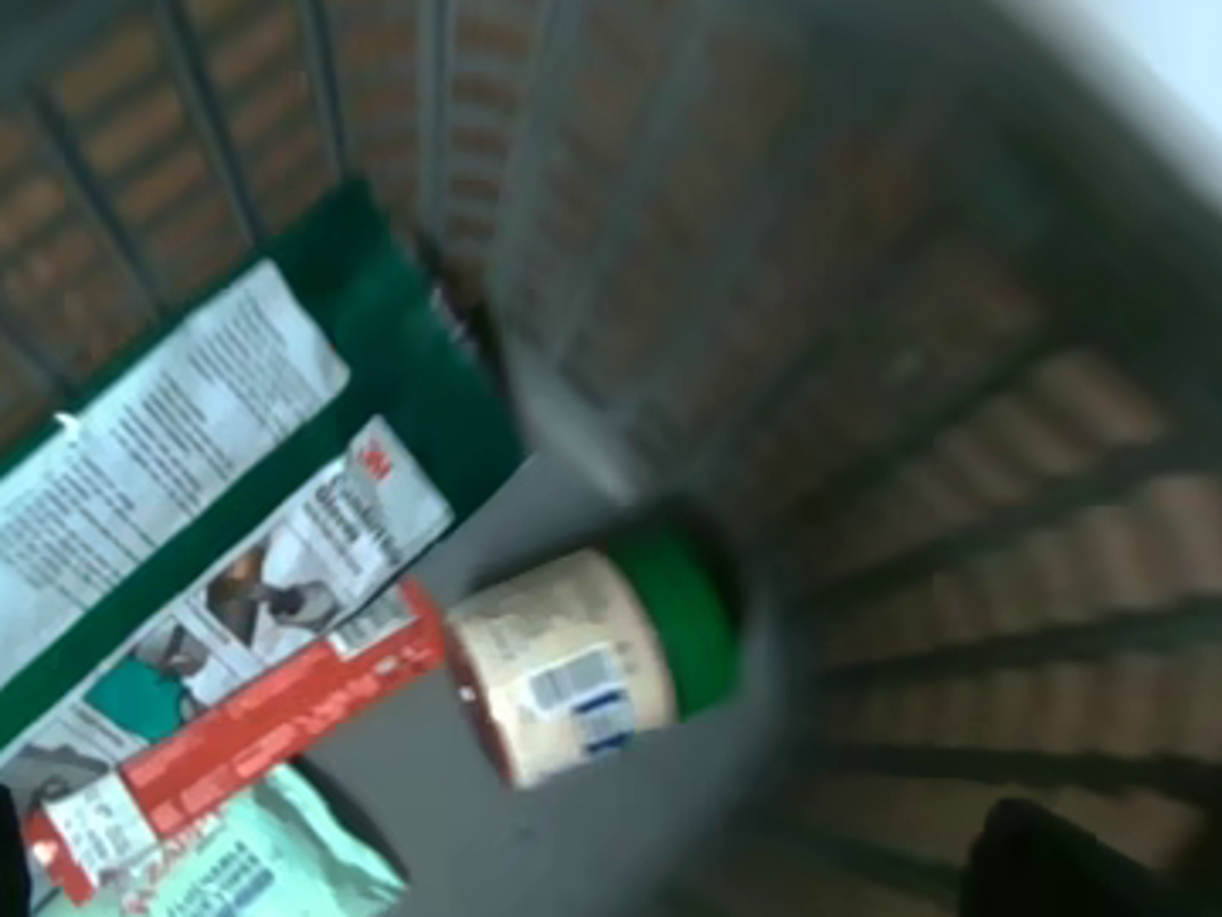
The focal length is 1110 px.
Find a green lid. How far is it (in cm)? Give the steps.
Position in the image: (653, 555)
Endpoints: (644, 530), (722, 700)
Span in pixels = √((722 - 644)² + (700 - 530)²) = 187 px
True span ≈ 6.3 cm
Distance = focal length · true span / span in pixels = 1110 · 6.3 / 187 = 37.4 cm
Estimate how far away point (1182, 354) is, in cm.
21.5
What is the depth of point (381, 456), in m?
0.392
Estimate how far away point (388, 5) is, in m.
0.290
